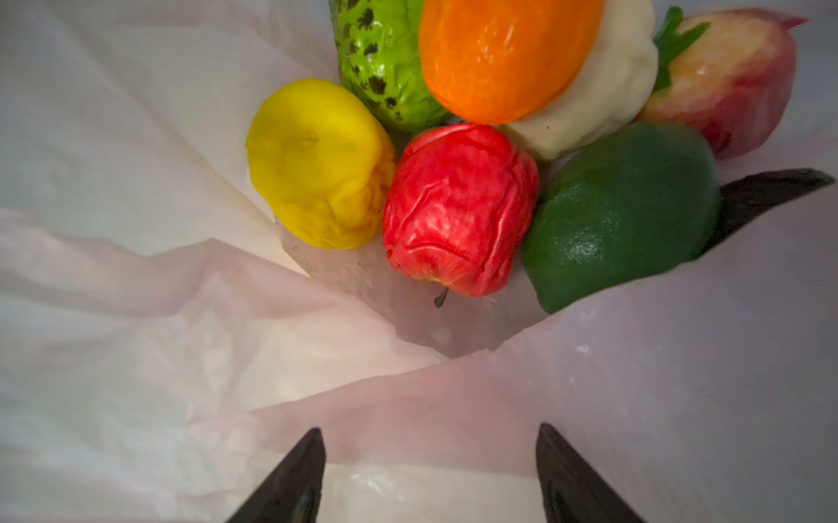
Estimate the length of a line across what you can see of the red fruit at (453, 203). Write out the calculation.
Real size ~ 6.3 cm
Edge pixels: (392, 185), (528, 226)
Size in pixels = sqrt((528 - 392)**2 + (226 - 185)**2) = 142 px
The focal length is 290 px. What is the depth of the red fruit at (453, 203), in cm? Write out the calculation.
Depth = focal length * real size / size in pixels = 290 * 6.3 / 142 = 12.9 cm
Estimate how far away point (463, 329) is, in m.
0.166
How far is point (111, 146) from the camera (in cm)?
20.3
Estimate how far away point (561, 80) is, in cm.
10.5
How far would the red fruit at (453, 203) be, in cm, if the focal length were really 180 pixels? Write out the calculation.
Depth = focal length * real size / size in pixels = 180 * 6.3 / 142 = 8.0 cm
